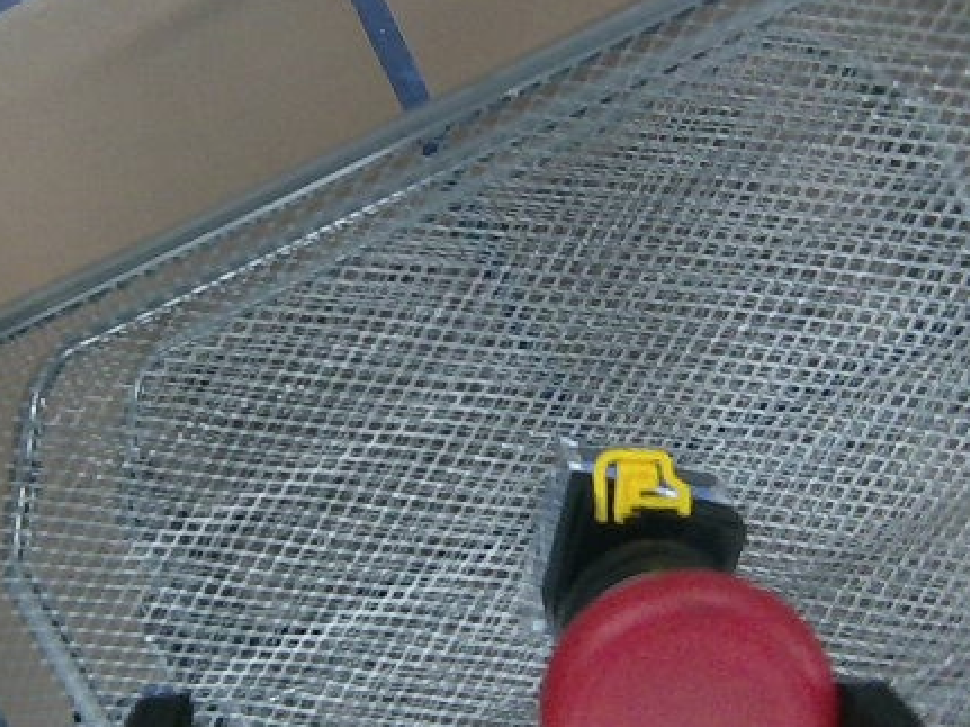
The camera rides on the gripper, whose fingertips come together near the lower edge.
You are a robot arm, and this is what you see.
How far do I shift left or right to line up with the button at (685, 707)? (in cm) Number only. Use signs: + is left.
-2.2

